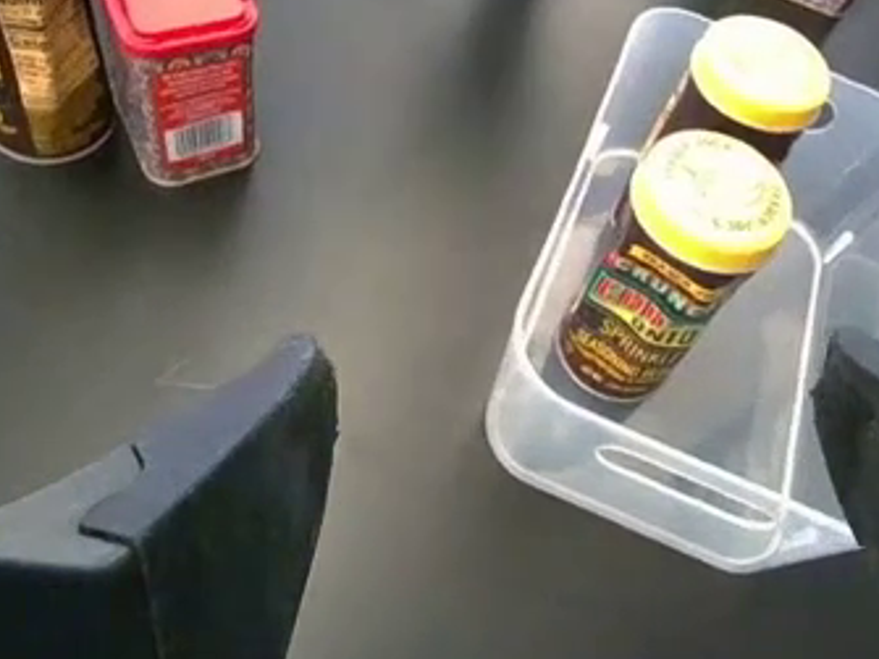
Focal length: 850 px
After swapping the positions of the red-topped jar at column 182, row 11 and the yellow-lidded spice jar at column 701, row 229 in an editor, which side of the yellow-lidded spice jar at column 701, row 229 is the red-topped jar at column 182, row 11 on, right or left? Right.
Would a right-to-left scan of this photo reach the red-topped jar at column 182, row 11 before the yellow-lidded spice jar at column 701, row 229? No.
